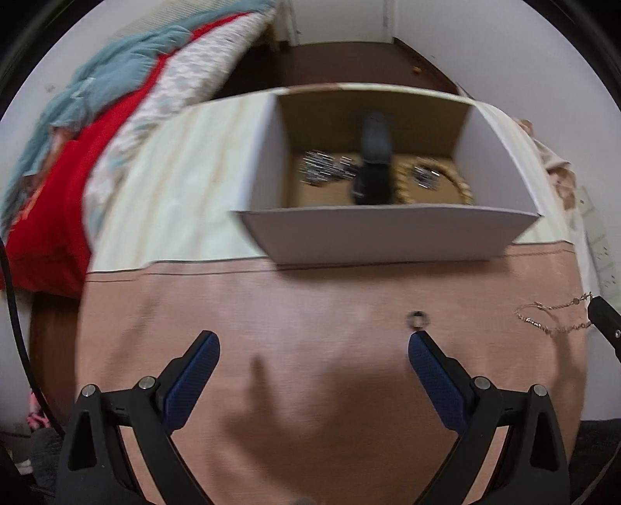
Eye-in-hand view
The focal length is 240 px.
The nearer to the camera, of the surface at (x=246, y=323) and the surface at (x=337, y=199), is the surface at (x=246, y=323).
In the comparison between the surface at (x=308, y=248) and the surface at (x=149, y=437), the closer to the camera is the surface at (x=149, y=437).
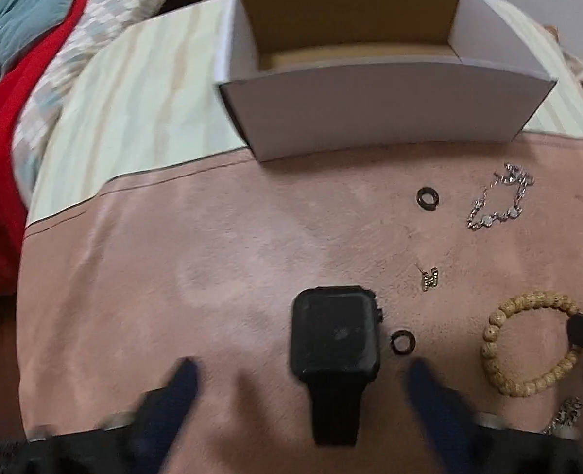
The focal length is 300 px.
The nearer to the camera, of the surface at (x=347, y=376) and the surface at (x=53, y=329), is the surface at (x=347, y=376).
In the comparison between the surface at (x=502, y=388) and the surface at (x=315, y=150), the closer to the camera is the surface at (x=502, y=388).
